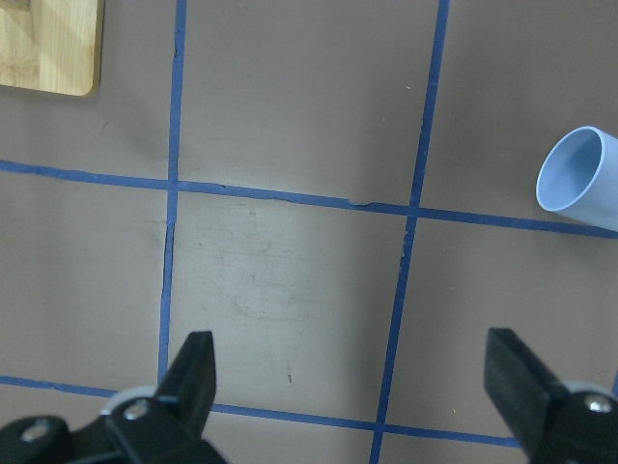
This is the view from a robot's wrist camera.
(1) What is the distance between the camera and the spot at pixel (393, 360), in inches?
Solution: Roughly 18.2 inches.
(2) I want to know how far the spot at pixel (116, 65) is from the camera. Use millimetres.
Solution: I'd say 429 millimetres.
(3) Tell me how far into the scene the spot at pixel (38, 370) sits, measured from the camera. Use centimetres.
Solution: It's roughly 47.7 centimetres from the lens.
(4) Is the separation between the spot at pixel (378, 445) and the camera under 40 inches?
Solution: yep
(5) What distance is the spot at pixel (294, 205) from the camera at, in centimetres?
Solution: Roughly 44.3 centimetres.
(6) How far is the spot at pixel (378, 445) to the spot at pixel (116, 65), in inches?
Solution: Looks like 18.4 inches.
